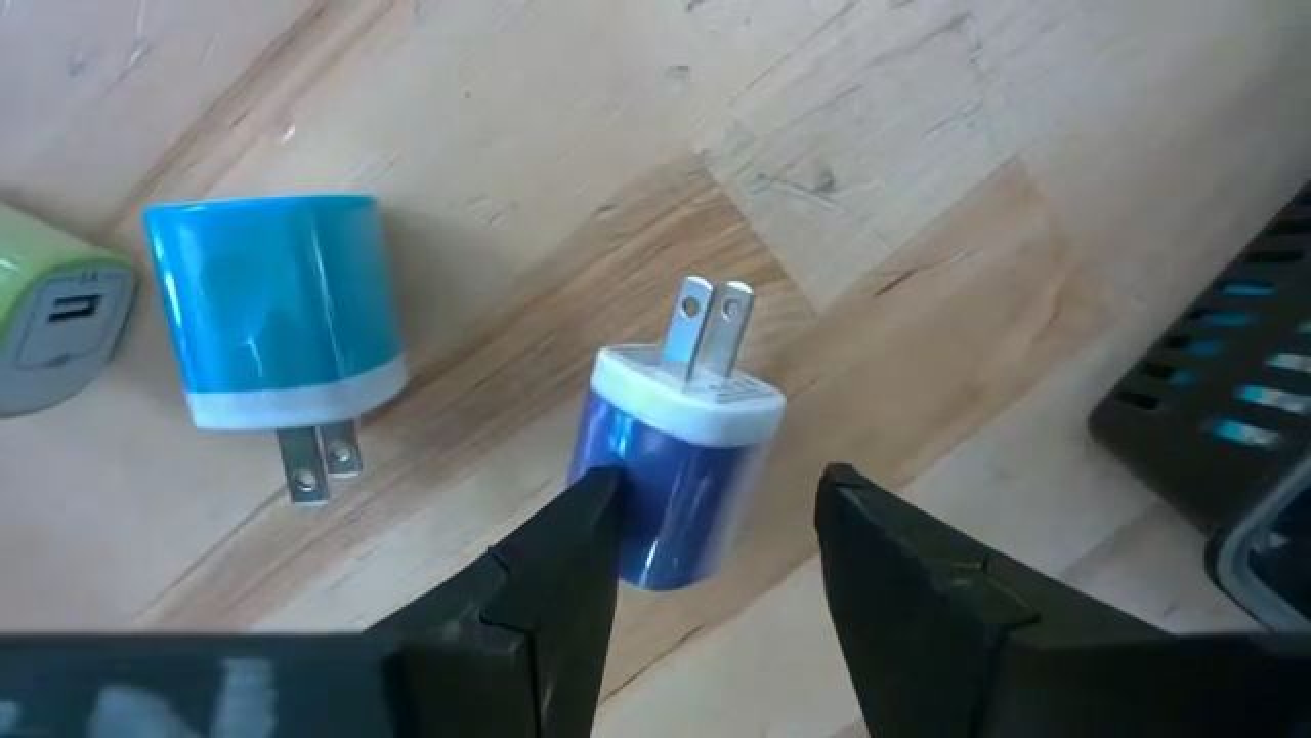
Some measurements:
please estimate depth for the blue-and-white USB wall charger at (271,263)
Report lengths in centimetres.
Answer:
The camera is 9.5 centimetres from the blue-and-white USB wall charger at (271,263).
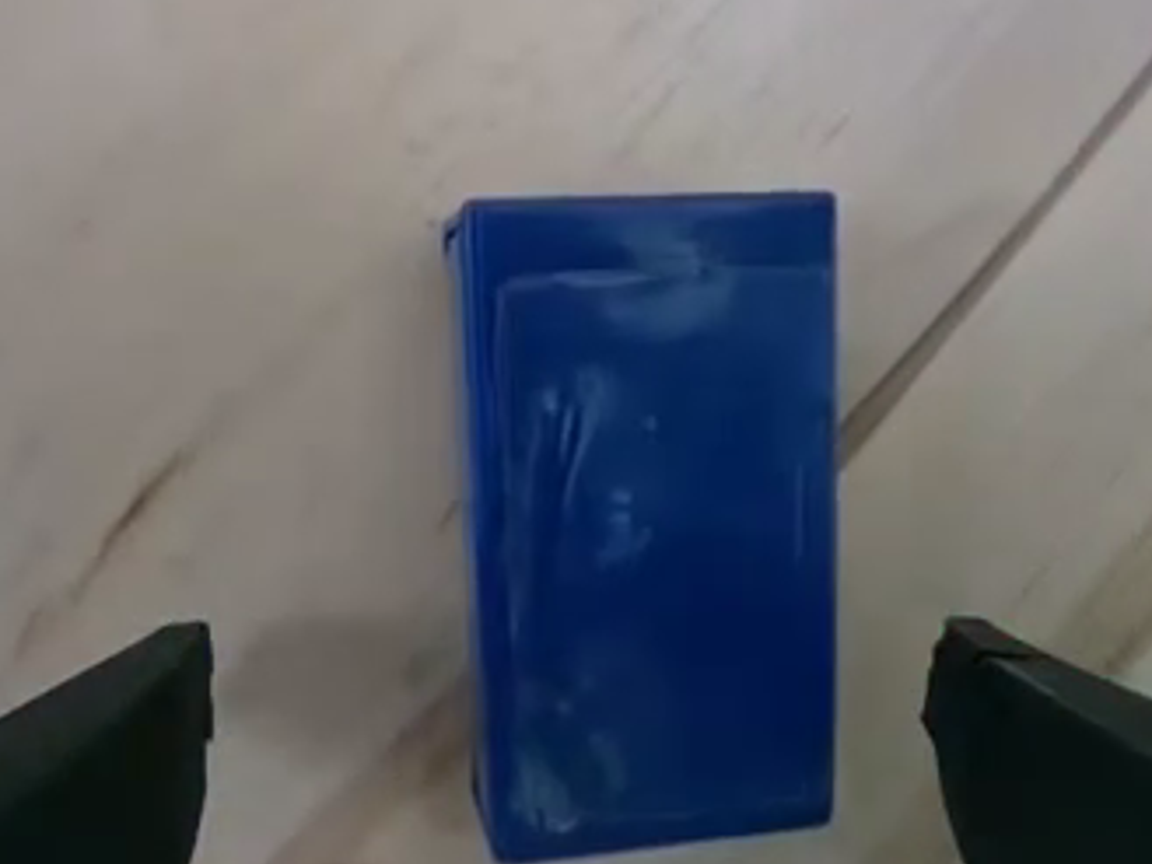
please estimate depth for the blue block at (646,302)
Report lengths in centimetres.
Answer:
The camera is 9.8 centimetres from the blue block at (646,302).
